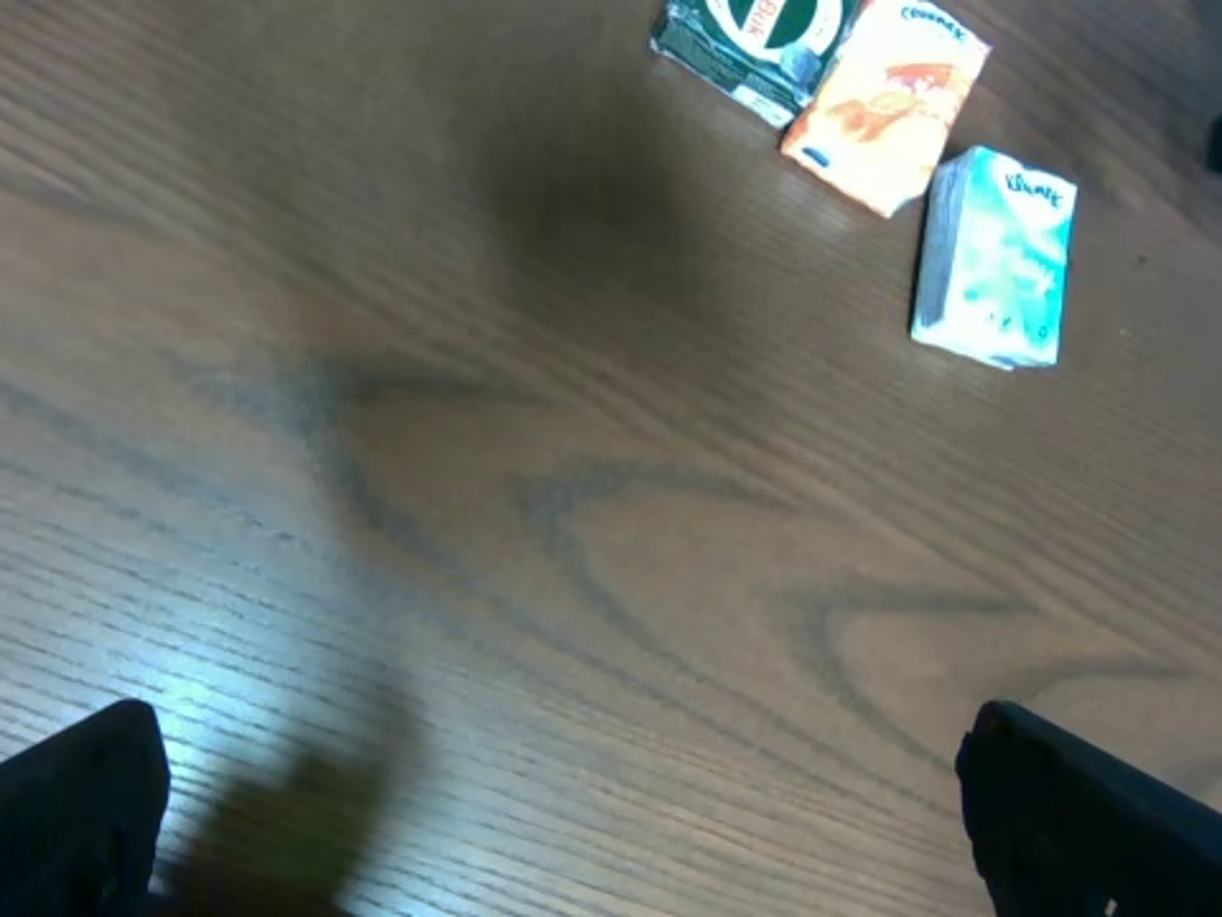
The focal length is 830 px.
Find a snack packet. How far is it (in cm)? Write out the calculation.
Location: (989, 309)
Endpoints: (982, 360), (1010, 158)
Apparent span = sqrt((1010 - 982)^2 + (360 - 158)^2) = 204 px
Actual span ≈ 7.7 cm
Distance from the camera = focal length * actual span / apparent span = 830 * 7.7 / 204 = 31.3 cm
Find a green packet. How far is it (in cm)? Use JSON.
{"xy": [757, 47], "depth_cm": 29.1}
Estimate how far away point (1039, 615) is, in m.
0.337
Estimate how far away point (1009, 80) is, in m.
0.350
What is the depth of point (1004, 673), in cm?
33.1
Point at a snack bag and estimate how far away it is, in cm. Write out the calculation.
Location: (869, 131)
Endpoints: (834, 66), (948, 134)
Apparent span = sqrt((948 - 834)^2 + (134 - 66)^2) = 133 px
Actual span ≈ 5.0 cm
Distance from the camera = focal length * actual span / apparent span = 830 * 5.0 / 133 = 31.2 cm
